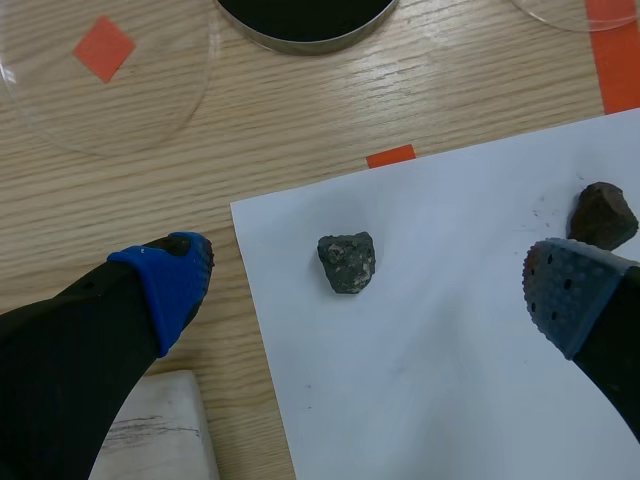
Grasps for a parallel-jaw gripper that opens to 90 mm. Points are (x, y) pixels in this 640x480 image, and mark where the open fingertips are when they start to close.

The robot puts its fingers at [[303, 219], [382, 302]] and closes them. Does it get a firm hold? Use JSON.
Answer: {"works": true}

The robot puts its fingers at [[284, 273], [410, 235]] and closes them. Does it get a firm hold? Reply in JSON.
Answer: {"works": true}

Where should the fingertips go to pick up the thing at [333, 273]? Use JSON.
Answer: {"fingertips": [[294, 270], [400, 254]]}

